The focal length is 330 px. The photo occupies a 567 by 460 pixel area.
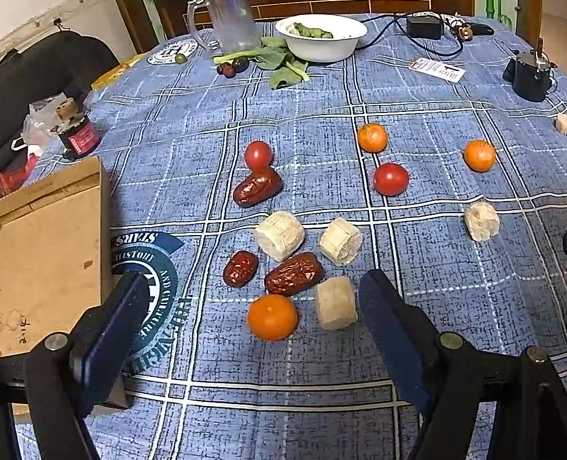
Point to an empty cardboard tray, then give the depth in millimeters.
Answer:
[40,264], 290 millimeters

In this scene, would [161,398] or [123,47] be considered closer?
[161,398]

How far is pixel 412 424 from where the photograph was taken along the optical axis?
0.552 feet

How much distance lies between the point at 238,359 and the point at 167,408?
0.06 m

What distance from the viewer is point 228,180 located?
1.112ft

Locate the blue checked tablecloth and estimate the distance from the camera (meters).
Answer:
[270,424], 0.185 meters

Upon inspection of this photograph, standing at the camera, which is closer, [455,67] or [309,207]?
[309,207]

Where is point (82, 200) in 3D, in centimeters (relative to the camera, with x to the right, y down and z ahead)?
(-24.8, -3.0, 35.4)

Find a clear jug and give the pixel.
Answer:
[228,16]

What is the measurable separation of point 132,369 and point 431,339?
225 millimetres

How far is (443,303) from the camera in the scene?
0.22 metres

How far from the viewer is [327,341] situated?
8.61 inches

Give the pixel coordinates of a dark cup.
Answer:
(532,77)

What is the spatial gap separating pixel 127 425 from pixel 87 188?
11.84 inches

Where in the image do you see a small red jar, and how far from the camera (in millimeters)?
(78, 136), 409 millimeters

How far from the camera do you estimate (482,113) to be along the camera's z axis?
0.34 meters

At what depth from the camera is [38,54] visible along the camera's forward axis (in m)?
0.92

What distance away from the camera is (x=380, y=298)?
0.10 m

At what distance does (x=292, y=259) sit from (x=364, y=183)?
0.382 ft

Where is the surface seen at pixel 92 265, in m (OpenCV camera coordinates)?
(-0.187, 0.040, 0.286)

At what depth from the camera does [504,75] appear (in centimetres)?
38.7
